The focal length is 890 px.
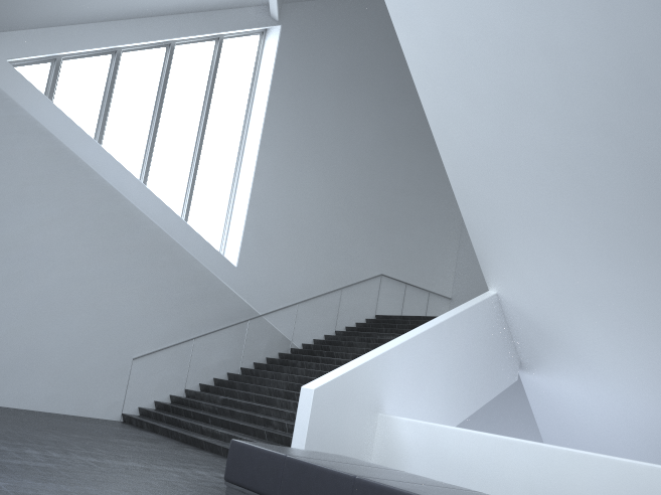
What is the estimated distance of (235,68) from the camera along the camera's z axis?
819 inches

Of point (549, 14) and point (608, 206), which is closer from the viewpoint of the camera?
point (549, 14)

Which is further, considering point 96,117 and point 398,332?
point 398,332

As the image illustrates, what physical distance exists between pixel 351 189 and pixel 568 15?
41.2ft

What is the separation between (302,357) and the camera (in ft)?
66.3

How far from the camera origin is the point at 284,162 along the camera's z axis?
21.2 meters

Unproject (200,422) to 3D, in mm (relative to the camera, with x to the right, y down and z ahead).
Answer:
(-2415, 3244, 16495)

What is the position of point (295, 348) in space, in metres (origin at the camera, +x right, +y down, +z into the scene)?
(-0.84, 2.40, 21.22)

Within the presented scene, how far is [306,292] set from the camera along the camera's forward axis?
71.6ft

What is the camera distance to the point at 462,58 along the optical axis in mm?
13102

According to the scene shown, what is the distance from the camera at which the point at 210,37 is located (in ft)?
65.8

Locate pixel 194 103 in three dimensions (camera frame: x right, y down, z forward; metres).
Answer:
(-3.05, -3.24, 19.88)

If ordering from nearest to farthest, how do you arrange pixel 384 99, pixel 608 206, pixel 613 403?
pixel 608 206, pixel 613 403, pixel 384 99

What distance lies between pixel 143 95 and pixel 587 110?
10.3m

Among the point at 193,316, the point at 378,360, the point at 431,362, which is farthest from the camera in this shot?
the point at 193,316

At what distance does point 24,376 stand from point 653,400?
11.0 meters

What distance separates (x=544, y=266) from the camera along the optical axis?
15.1 meters

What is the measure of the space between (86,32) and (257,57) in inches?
203

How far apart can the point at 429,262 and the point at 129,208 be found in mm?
10446

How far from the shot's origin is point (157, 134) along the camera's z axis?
19.1m

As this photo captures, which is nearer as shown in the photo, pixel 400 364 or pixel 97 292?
pixel 400 364

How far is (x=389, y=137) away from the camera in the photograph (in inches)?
953

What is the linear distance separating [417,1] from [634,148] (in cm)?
383
